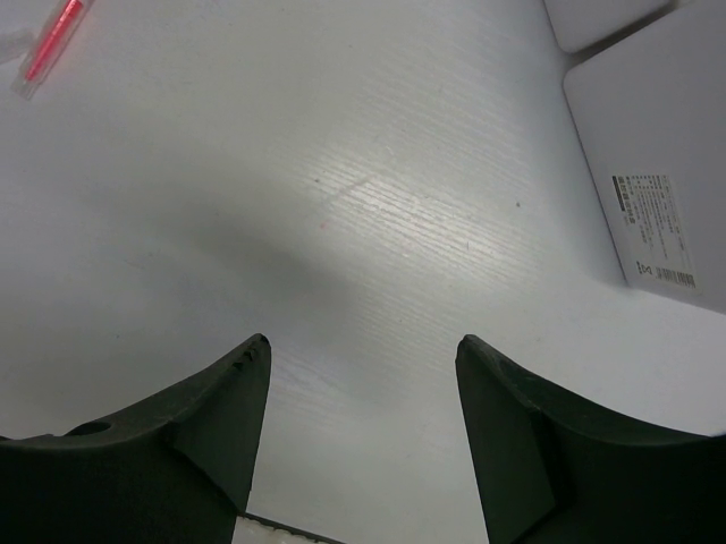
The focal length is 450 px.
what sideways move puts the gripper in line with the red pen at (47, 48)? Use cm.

15.3 centimetres left to line up with the red pen at (47, 48).

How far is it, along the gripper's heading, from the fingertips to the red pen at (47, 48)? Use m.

Around 0.145 metres forward.

